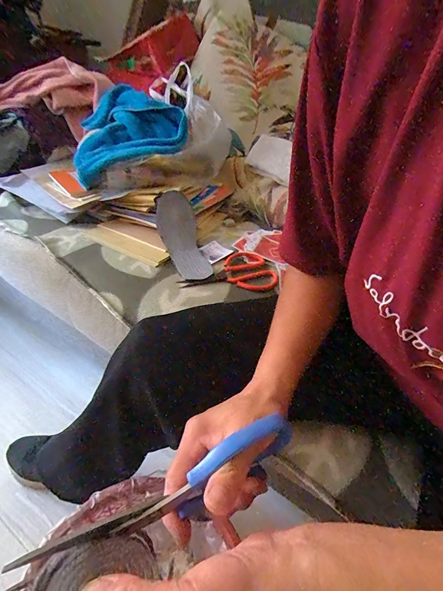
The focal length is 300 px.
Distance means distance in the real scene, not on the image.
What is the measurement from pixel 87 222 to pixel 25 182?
7.44 inches

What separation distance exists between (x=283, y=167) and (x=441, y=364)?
2.041ft

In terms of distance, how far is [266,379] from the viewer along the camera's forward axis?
0.27 meters

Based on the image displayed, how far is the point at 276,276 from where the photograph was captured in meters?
0.56

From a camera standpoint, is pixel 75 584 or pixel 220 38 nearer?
pixel 75 584

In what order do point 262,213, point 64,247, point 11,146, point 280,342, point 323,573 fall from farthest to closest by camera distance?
point 11,146, point 262,213, point 64,247, point 280,342, point 323,573

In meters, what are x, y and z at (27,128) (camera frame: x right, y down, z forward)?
(-0.506, -0.436, 0.793)

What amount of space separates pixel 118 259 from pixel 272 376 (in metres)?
0.40

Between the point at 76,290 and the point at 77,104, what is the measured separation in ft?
2.04

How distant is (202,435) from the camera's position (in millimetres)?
235

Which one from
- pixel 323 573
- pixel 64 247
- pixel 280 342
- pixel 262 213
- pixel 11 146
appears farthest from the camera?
pixel 11 146

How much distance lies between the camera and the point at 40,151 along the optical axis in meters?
0.88

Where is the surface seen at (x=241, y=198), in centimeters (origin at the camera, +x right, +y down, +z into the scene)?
(4.9, -23.5, 73.4)

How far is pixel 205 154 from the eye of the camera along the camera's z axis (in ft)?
2.38

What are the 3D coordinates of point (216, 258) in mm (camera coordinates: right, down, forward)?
(-9, -71, 586)

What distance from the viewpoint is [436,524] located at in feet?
0.88

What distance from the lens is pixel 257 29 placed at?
0.81 m

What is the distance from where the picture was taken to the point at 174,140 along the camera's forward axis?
0.68 m

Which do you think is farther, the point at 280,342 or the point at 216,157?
the point at 216,157

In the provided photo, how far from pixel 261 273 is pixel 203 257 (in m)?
0.12

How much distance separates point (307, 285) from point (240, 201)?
17.92 inches

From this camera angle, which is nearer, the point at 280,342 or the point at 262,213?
the point at 280,342

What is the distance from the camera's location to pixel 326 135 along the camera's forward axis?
2.409 feet
